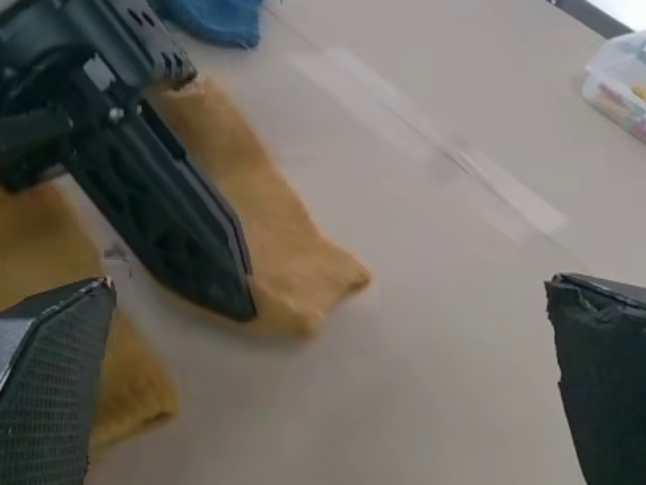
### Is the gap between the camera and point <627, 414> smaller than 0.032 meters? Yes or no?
No

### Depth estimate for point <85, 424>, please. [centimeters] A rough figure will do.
About 9 centimeters

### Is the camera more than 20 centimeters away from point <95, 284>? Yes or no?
No

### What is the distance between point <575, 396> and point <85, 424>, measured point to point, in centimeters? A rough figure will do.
About 7 centimeters

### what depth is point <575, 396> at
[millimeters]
About 92 millimeters

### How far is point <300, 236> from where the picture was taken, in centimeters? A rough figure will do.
About 26 centimeters

